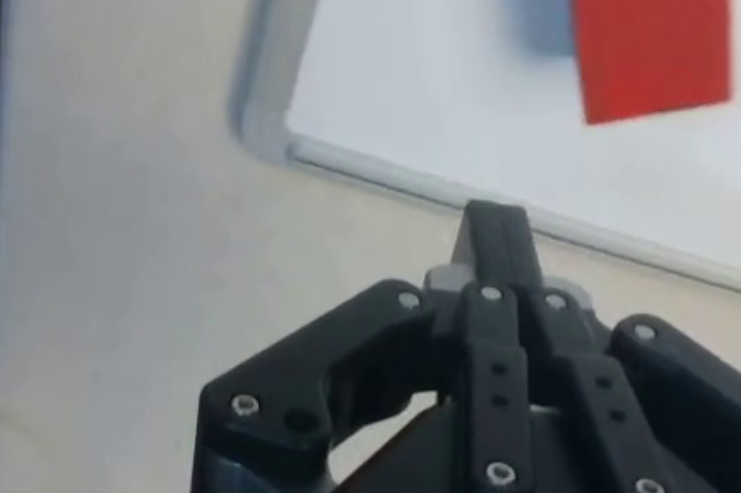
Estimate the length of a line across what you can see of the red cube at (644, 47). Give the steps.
Physical size ≈ 4.9 cm
Opposite edges: (575, 47), (731, 47)
Apparent size = 731 - 575 = 156 px
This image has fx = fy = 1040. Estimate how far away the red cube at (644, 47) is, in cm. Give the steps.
Depth = focal length × physical size / apparent size = 1040 × 4.9 / 156 = 32.7 cm
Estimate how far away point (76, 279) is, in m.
0.497
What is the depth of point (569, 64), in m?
0.402
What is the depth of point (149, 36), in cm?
41.0
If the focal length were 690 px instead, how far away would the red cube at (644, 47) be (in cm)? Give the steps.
Depth = focal length × physical size / apparent size = 690 × 4.9 / 156 = 21.7 cm
